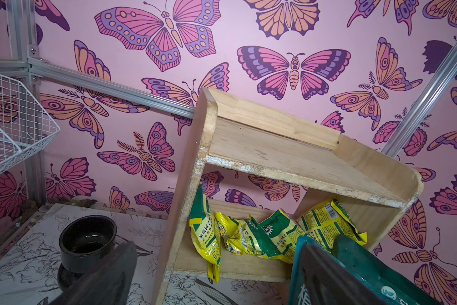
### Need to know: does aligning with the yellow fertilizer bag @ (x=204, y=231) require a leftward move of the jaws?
Yep.

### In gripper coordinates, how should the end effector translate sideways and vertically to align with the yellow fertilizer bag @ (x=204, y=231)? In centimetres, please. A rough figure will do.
Left by 2 centimeters; down by 15 centimeters.

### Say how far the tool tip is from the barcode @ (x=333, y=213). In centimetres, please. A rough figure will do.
Around 43 centimeters.

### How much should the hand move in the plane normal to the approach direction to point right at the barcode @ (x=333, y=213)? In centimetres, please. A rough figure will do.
Right by 27 centimeters; down by 22 centimeters.

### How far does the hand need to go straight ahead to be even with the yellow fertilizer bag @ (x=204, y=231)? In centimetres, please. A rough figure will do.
Around 14 centimeters.

